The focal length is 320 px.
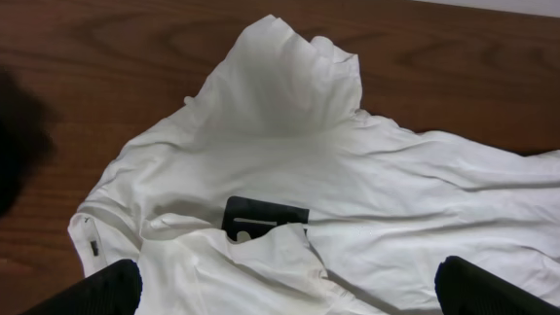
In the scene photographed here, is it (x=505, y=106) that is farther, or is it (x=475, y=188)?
(x=505, y=106)

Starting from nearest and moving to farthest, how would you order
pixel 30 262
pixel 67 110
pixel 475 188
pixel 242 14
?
pixel 30 262 → pixel 67 110 → pixel 475 188 → pixel 242 14

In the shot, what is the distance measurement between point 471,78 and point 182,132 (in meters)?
0.39

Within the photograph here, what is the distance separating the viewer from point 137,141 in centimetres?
31.1

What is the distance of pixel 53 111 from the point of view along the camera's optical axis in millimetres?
323

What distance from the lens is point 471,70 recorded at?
17.20 inches

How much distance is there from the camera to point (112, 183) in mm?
292

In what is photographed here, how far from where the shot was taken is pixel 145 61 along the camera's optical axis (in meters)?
0.36

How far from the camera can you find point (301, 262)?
30.3 cm

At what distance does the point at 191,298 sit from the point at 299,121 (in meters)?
0.21

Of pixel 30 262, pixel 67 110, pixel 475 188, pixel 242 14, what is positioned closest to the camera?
pixel 30 262

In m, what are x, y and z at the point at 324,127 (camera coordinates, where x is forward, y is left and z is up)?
(0.360, -0.051, 0.034)

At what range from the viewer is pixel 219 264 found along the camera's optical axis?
0.29 metres

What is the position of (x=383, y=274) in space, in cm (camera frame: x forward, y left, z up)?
(32.4, -10.8, -12.3)

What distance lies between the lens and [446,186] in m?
0.36

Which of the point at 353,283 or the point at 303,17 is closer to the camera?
the point at 353,283

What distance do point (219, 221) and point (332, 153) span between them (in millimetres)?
143

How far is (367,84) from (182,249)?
290 millimetres

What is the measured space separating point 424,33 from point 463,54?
6.4cm

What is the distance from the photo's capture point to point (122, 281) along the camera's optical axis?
0.09 metres

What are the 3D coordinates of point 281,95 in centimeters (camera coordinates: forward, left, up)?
(36.5, -0.2, 7.1)

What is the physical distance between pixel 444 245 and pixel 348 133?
16.5 cm
